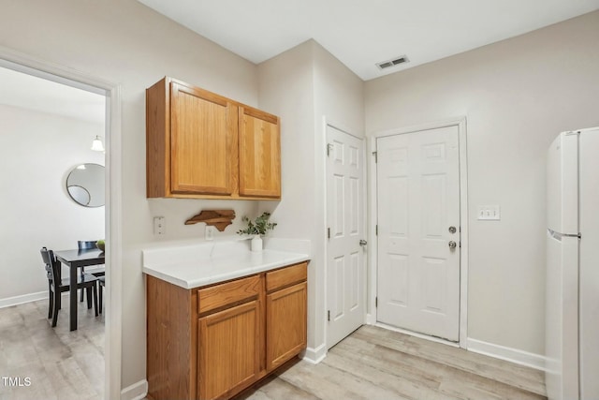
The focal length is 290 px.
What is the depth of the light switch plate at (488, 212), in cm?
252.7
